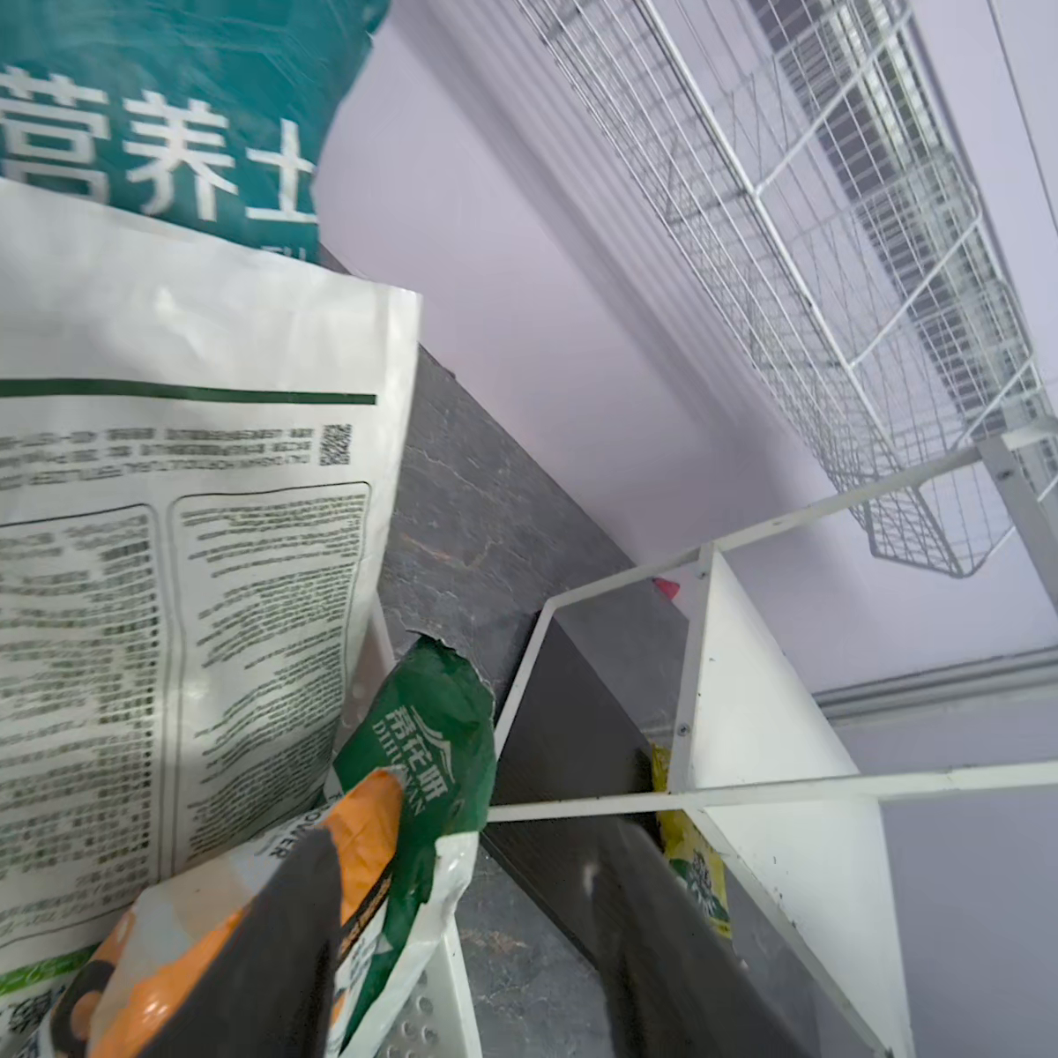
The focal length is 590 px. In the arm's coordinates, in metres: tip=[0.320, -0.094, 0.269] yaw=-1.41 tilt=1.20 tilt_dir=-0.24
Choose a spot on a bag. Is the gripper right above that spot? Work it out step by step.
Bag: at (46, 420)
Spot straight below the gripper: (152, 888)
Error right in the picture ≈ -0.070 m
Error up in the picture ≈ 0.080 m
Picture right, in the arm's axes = (cos(yaw), sin(yaw)) = (cos(-1.41), sin(-1.41)) = (0.160, -0.987)
Picture up, in the arm's axes = (-sin(yaw), cos(yaw)) = (0.987, 0.160)
Move = error right × picture right + error up × picture up = -0.070 × (0.160, -0.987) + 0.080 × (0.987, 0.160) = (0.068, 0.082) m
New position = tip + move = (0.320, -0.094) + (0.068, 0.082) = (0.388, -0.012) m
Length of the move = √(0.068² + 0.082²) = 0.107 m
Lined up (within 0.02 m)? 0.107 ≥ 0.02, so no
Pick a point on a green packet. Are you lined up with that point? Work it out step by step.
Green packet: at (428, 733)
Spot straight below the gripper: (152, 888)
Error right in the picture ≈ 0.086 m
Error up in the picture ≈ 0.051 m
Picture right, in the arm's axes = (cos(yaw), sin(yaw)) = (cos(-1.41), sin(-1.41)) = (0.160, -0.987)
Picture up, in the arm's axes = (-sin(yaw), cos(yaw)) = (0.987, 0.160)
Move = error right × picture right + error up × picture up = 0.086 × (0.160, -0.987) + 0.051 × (0.987, 0.160) = (0.064, -0.077) m
New position = tip + move = (0.320, -0.094) + (0.064, -0.077) = (0.384, -0.171) m
Length of the move = √(0.064² + (-0.077)²) = 0.100 m
Lined up (within 0.02 m)? 0.100 ≥ 0.02, so no
